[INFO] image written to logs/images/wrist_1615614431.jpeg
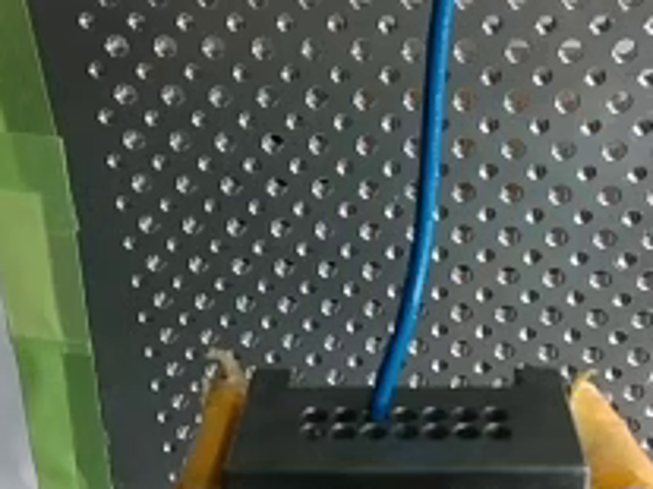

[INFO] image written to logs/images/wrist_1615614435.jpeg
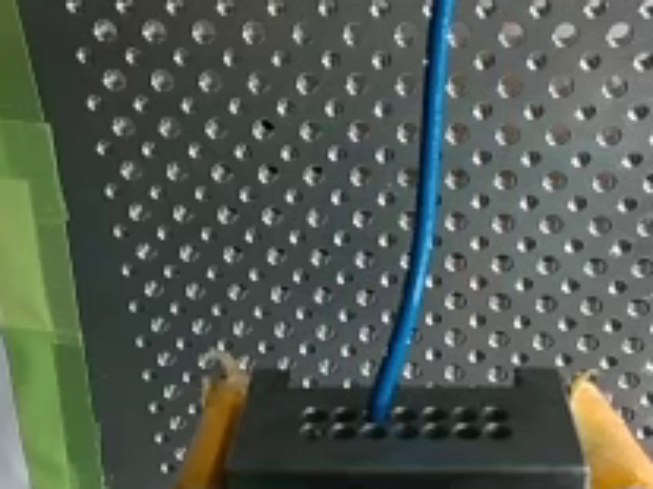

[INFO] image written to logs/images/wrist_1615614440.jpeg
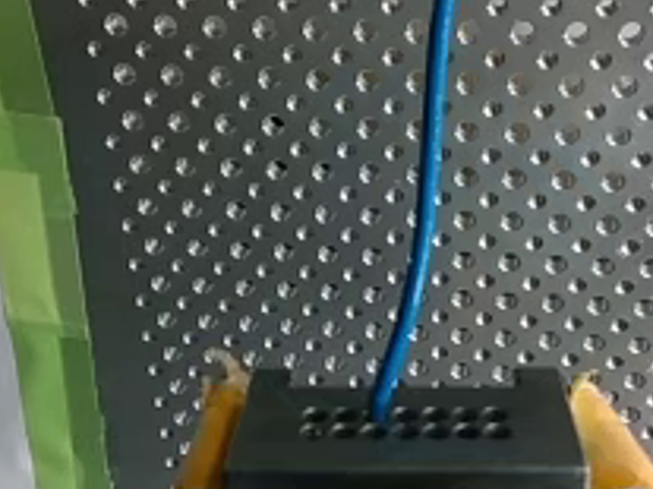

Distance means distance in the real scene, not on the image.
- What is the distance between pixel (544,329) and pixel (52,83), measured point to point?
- 23.7cm.
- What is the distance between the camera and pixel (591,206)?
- 39.1cm.
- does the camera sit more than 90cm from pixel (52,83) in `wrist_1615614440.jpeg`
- No.
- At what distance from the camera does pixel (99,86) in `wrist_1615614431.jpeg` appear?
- 40.3cm.
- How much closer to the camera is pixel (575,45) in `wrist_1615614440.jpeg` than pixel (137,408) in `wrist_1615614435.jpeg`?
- 12.4cm.
